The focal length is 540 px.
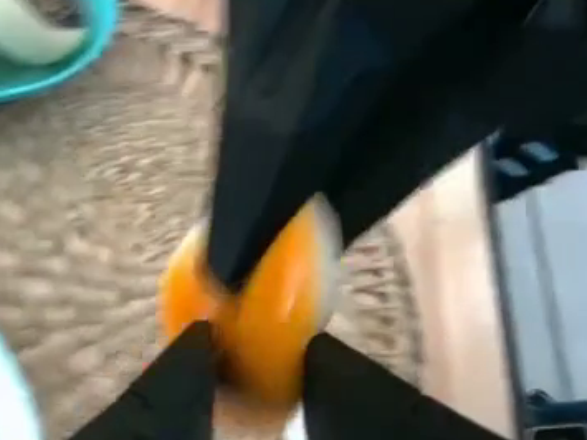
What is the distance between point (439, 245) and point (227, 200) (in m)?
0.376

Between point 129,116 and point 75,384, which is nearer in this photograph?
point 75,384

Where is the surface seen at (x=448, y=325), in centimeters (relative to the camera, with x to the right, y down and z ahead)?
(11.5, 8.0, 42.2)

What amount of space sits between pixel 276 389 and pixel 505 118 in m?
0.067

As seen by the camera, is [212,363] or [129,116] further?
[129,116]

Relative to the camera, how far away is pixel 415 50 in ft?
0.299

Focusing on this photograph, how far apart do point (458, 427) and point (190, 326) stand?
5.2 cm

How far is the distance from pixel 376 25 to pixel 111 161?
0.227 metres

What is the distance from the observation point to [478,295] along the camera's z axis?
0.465m

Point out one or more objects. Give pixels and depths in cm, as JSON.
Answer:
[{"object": "orange donut", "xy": [248, 310], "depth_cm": 10.0}]

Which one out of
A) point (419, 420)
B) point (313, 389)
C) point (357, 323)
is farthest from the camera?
point (357, 323)

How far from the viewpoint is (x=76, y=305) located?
237mm

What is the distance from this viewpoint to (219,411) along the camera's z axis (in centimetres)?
10.4

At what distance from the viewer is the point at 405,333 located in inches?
15.11

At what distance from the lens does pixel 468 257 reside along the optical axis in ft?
1.574

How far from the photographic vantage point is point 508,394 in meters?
0.435

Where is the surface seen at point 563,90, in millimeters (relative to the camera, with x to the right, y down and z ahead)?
(50, -24, 111)

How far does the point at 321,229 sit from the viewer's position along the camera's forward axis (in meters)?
0.102
